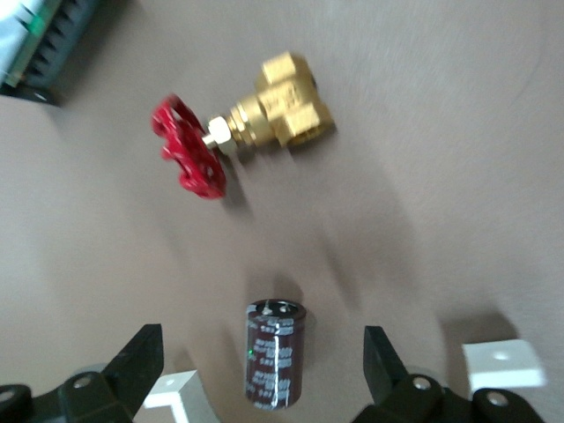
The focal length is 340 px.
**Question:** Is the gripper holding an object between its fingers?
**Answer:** No, the gripper is not holding any object.

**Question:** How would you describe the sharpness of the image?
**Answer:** Slightly soft and blurry.

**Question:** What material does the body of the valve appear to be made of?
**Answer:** The body of the valve appears to be made of brass.

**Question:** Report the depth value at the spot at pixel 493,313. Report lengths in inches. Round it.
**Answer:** Estimated at 6 inches.

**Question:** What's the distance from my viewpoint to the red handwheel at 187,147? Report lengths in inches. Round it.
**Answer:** Depth: 6 inches.

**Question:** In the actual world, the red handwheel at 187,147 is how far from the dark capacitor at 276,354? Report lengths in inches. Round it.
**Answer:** About 4 inches.

